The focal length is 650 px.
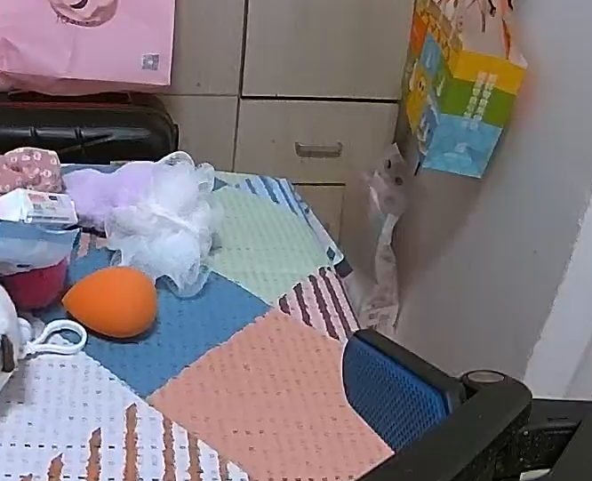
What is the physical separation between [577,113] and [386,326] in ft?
2.407

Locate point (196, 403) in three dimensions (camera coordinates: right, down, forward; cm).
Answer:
(-5.0, 8.5, 33.6)

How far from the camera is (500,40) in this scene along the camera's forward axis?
0.928m

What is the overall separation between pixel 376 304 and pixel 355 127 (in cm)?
37.4

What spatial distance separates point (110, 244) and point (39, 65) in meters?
0.708

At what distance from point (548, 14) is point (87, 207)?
711mm

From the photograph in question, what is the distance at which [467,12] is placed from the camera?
0.963m

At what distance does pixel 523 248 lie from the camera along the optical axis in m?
0.941

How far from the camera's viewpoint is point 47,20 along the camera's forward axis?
3.254 feet

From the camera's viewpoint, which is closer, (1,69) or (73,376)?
(73,376)

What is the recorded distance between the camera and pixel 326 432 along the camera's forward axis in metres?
0.334

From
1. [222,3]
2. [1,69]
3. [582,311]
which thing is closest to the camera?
[582,311]

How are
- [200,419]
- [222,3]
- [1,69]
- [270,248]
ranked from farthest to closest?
[222,3] → [1,69] → [270,248] → [200,419]

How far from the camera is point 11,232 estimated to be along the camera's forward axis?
0.296m

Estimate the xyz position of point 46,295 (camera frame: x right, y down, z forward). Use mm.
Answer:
(-145, 34, 369)

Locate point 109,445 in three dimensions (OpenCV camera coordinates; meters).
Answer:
(-0.085, 0.100, 0.298)

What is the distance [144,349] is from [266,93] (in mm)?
1002

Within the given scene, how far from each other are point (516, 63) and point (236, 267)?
615 millimetres

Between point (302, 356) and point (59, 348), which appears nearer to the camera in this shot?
point (59, 348)

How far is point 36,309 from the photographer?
0.375 m

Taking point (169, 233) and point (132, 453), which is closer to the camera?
point (132, 453)

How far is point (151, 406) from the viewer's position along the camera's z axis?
32.7cm

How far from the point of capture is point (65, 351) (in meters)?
0.347
